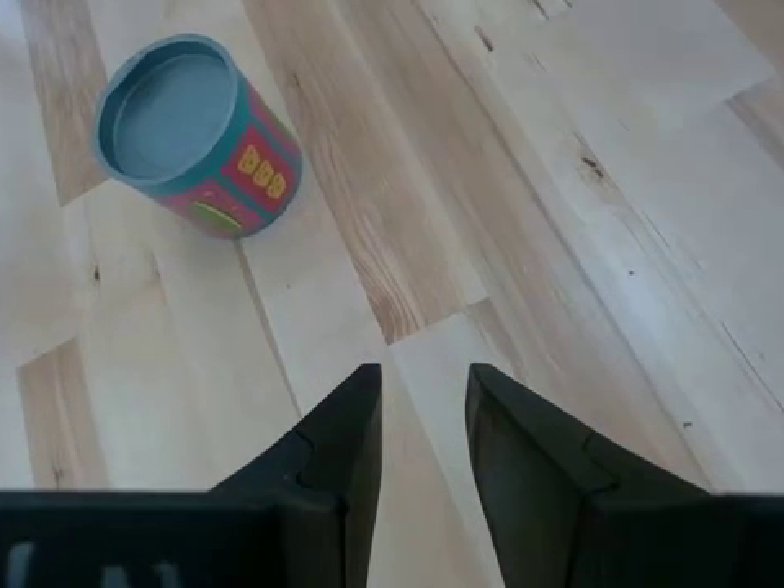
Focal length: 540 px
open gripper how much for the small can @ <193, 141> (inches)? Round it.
2 inches.

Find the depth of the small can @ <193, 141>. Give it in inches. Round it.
8 inches.

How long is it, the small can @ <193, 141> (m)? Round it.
0.08 metres.

